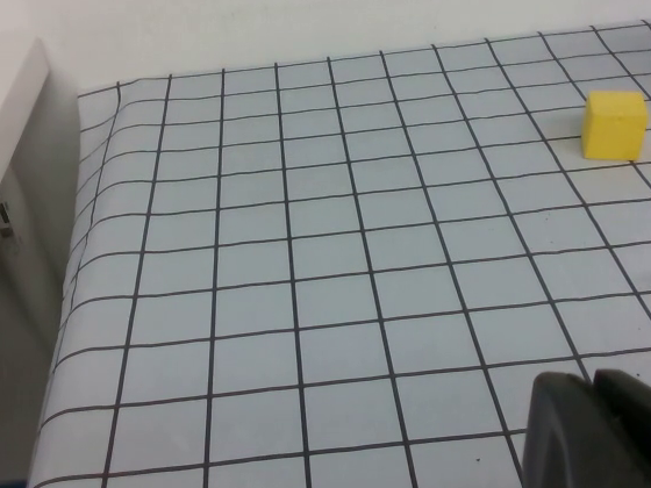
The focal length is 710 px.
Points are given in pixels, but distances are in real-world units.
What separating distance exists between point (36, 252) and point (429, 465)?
0.55 meters

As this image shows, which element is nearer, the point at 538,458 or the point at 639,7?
the point at 538,458

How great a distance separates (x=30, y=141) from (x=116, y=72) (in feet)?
0.39

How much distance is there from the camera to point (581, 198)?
1.696 feet

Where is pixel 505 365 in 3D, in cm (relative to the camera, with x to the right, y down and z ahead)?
(10.1, 6.8, 40.1)

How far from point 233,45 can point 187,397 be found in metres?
0.41

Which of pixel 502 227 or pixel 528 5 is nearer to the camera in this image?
pixel 502 227

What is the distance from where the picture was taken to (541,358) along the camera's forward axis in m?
0.40

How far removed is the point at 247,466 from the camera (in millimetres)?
357

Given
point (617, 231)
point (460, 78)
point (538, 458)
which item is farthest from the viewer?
point (460, 78)

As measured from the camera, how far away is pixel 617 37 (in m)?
0.71

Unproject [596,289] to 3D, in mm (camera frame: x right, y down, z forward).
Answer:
(168, 28, 444)

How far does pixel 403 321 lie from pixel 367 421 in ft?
0.25

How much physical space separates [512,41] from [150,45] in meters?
0.36

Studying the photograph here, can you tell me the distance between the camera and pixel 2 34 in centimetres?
65.2

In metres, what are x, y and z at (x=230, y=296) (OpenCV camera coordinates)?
(-0.061, 0.034, 0.452)

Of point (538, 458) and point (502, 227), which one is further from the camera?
point (502, 227)

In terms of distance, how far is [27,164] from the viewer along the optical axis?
2.411 ft

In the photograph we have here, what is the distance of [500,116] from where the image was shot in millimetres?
609

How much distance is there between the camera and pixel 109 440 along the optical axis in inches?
14.66

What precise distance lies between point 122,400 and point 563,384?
0.33 metres

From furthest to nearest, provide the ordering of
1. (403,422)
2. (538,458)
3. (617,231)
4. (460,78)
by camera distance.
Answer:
(460,78) > (617,231) > (403,422) > (538,458)

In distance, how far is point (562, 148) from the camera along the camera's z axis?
1.866ft
